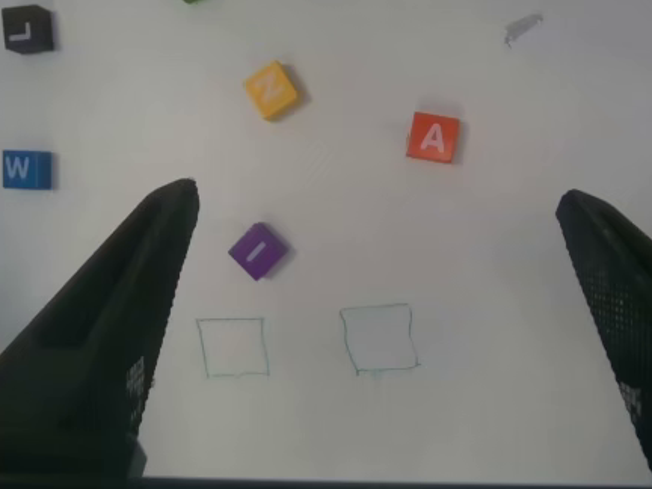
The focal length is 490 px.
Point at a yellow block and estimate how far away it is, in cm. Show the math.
Position in the image: (270, 89)
Edges: (259, 71), (284, 110)
Apparent span = sqrt((284 - 259)^2 + (110 - 71)^2) = 46 px
Actual span: about 3.2 cm
Depth = focal length * actual span / apparent span = 490 * 3.2 / 46 = 34.1 cm
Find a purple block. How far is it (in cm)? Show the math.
Position in the image: (257, 252)
Edges: (242, 266), (274, 234)
Apparent span = sqrt((274 - 242)^2 + (266 - 234)^2) = 45 px
Actual span: about 3.2 cm
Depth = focal length * actual span / apparent span = 490 * 3.2 / 45 = 34.8 cm
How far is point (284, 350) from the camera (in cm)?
36.4
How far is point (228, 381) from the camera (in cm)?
37.2
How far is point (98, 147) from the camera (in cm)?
37.2
